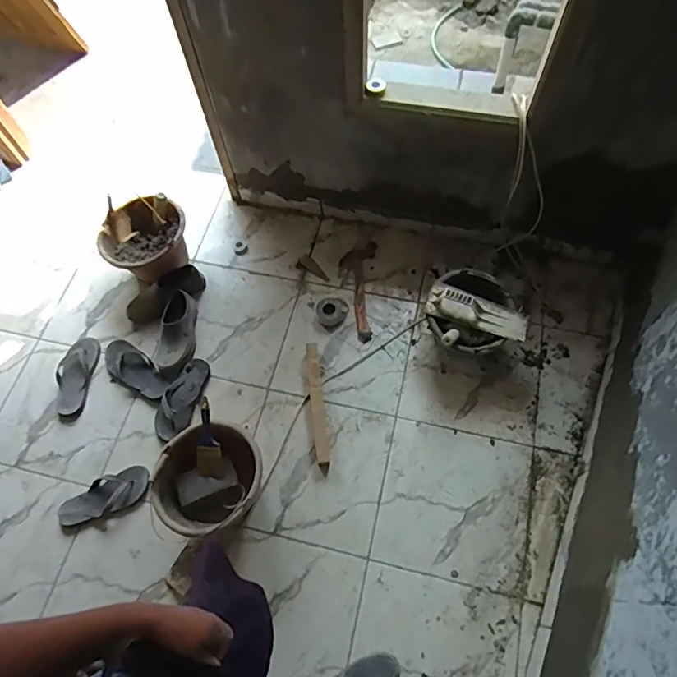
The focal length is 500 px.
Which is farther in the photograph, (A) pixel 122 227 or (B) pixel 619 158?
(A) pixel 122 227

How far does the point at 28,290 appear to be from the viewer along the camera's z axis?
1762 millimetres

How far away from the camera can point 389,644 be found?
124.6 centimetres

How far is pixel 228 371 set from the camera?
1586 mm

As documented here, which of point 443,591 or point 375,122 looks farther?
point 375,122

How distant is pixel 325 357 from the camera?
1.598m

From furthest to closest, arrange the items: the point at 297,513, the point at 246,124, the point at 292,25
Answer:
the point at 246,124 → the point at 297,513 → the point at 292,25

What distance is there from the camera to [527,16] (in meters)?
1.800

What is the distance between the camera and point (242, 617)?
2.384 ft

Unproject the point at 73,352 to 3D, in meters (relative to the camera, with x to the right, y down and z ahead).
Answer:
(-0.857, 0.046, 1.612)

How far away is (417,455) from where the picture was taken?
4.780 ft

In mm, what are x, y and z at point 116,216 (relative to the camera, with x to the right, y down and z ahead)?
(-738, -405, 1656)

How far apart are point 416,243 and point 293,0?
0.837 meters

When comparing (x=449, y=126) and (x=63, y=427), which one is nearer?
(x=449, y=126)

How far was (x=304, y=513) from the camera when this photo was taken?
54.72 inches

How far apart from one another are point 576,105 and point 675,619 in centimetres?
109.7

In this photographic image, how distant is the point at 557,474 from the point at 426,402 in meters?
0.416

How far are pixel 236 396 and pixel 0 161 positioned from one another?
1388 mm

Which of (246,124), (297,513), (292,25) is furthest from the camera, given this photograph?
(246,124)

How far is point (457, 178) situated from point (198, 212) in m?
0.968

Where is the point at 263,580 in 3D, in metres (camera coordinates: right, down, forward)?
(-0.200, 0.643, 1.326)

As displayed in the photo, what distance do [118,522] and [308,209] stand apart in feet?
3.920

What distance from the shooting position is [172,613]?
49.9 cm
